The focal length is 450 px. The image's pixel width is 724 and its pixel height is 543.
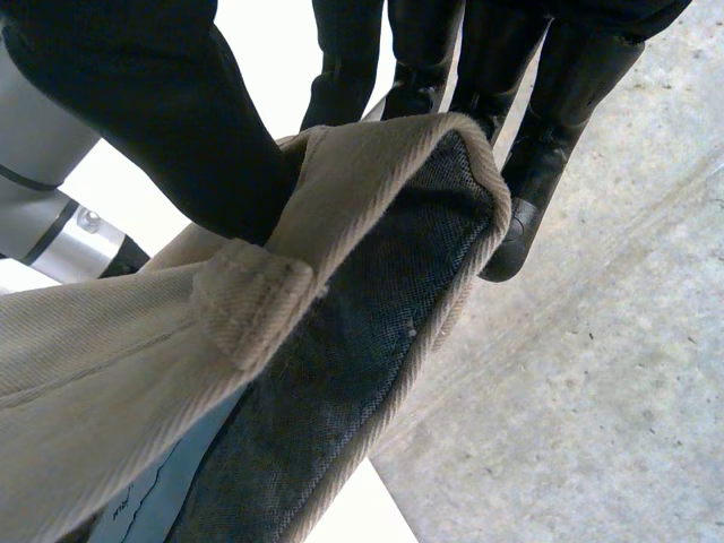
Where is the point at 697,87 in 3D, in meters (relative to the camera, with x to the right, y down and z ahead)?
(0.533, -0.283, 0.693)

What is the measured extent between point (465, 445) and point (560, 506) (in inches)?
6.20

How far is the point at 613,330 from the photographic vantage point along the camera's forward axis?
668mm

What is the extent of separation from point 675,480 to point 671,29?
70.1 cm

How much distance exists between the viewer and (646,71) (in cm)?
73.5

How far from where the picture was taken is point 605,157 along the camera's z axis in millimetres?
735

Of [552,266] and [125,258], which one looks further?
[552,266]

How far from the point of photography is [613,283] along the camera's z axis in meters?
0.684

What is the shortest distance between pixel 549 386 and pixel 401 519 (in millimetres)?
328

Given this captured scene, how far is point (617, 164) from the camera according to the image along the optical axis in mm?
723

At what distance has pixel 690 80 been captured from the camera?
699mm

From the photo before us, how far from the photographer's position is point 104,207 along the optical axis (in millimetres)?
768

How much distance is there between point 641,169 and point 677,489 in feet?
1.533

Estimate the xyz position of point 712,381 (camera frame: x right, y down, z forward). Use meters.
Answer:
(0.479, 0.154, 0.596)

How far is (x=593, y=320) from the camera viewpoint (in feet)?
2.248

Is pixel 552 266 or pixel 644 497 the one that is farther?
pixel 552 266

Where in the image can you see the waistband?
(338, 194)

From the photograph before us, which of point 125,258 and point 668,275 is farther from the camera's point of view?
point 668,275
